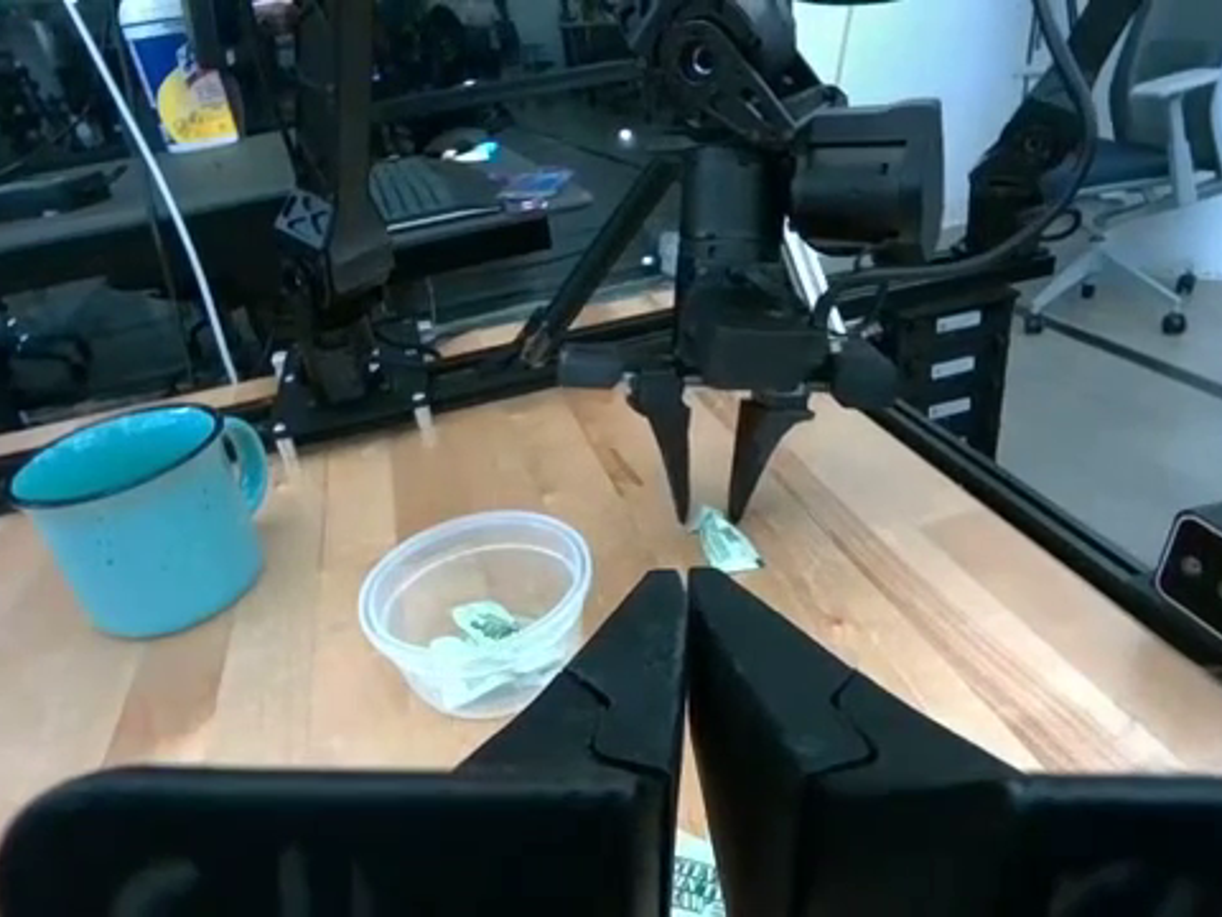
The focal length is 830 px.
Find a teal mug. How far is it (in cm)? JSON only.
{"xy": [141, 487], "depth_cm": 41.2}
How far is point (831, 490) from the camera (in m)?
0.50
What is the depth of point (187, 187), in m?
0.93
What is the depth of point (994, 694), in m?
0.35
